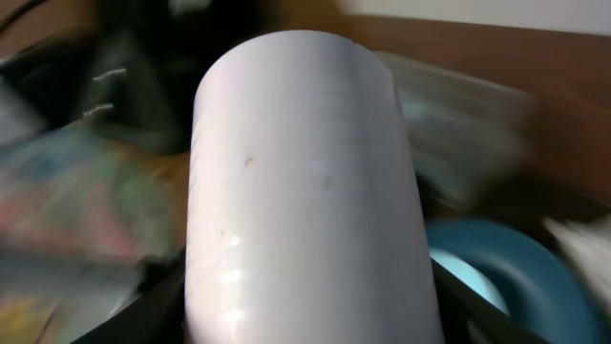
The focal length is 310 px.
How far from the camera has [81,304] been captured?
1.240ft

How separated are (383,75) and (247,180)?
0.169 ft

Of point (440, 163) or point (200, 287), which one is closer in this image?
point (200, 287)

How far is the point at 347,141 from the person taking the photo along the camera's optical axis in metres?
0.08

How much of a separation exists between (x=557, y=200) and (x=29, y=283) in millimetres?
611

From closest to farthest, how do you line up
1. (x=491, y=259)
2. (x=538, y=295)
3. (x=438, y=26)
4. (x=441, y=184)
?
(x=538, y=295)
(x=491, y=259)
(x=441, y=184)
(x=438, y=26)

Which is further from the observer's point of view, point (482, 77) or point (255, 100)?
point (482, 77)

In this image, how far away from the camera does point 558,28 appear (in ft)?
1.61

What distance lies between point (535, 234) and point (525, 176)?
0.08 metres

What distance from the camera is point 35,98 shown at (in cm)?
22.8

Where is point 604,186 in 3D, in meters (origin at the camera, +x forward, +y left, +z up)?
(0.333, -0.327, -0.018)

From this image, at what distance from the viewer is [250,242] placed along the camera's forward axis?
0.07 m

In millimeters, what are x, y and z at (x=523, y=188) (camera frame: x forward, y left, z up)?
(375, -270, -22)

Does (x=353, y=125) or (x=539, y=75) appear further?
(x=539, y=75)

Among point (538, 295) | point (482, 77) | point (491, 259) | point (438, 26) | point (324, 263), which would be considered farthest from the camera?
point (438, 26)

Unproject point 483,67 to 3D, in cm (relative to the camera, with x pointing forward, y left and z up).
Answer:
(52.4, -30.9, 17.6)

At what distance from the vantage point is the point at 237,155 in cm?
7.8

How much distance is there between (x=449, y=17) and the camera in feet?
2.11

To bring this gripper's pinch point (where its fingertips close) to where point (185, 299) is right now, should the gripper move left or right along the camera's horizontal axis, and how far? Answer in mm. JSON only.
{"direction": "left", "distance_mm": 30}

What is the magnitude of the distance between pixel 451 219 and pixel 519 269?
0.316 feet

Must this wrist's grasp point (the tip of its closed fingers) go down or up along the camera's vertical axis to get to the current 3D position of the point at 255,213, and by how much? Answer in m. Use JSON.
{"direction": "up", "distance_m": 0.025}

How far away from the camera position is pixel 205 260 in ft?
0.24

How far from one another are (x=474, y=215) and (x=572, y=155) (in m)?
0.13

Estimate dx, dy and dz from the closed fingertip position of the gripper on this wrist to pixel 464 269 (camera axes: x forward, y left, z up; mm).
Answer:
(226, -169, -69)

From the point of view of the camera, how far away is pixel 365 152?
7.8 cm

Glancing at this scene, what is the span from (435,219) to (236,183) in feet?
1.30

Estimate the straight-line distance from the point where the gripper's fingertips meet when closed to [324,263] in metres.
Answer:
0.03
